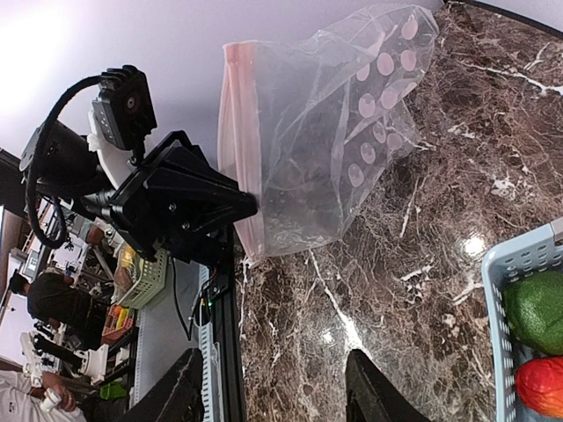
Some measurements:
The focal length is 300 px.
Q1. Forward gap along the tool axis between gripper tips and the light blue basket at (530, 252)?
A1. approximately 8.1 cm

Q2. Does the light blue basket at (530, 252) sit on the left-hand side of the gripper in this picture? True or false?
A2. false

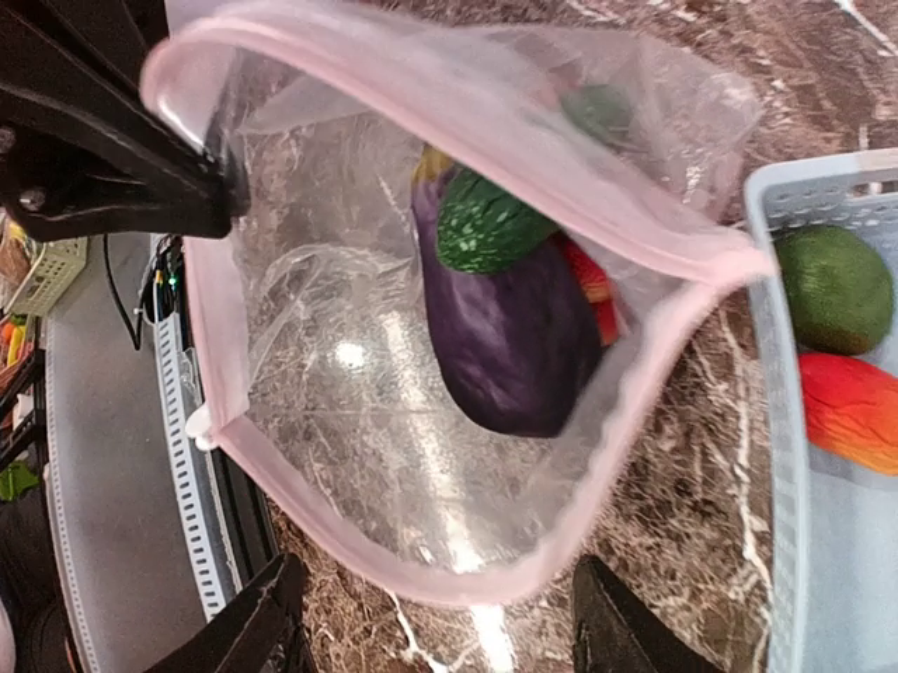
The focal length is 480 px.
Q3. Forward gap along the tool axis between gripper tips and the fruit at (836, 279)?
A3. approximately 10.5 cm

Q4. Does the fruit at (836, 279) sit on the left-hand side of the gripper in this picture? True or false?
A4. false

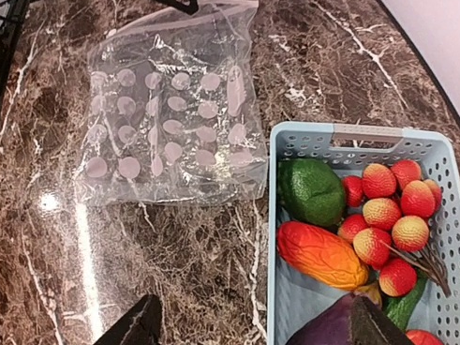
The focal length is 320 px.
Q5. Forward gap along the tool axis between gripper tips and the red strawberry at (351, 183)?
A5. approximately 22.9 cm

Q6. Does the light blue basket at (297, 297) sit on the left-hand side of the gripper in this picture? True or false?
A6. false

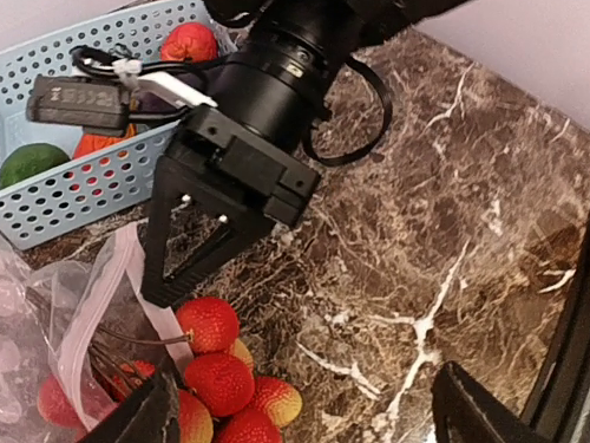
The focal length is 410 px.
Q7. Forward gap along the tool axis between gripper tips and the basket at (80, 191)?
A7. approximately 18.7 cm

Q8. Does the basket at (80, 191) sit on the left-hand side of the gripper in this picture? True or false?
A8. true

